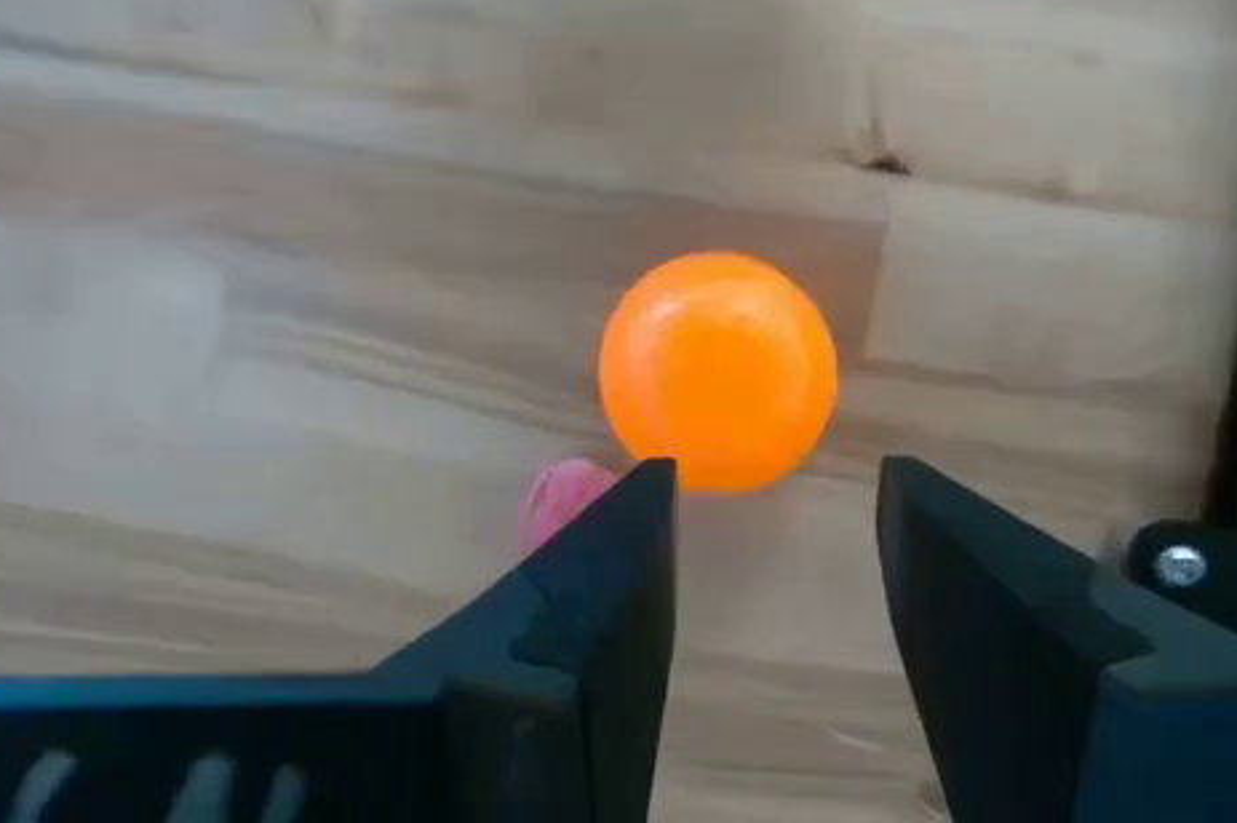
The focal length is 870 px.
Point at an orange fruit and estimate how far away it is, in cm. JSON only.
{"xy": [722, 370], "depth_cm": 17.5}
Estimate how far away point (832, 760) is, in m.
0.220
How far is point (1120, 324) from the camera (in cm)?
20.9
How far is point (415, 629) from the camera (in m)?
0.230
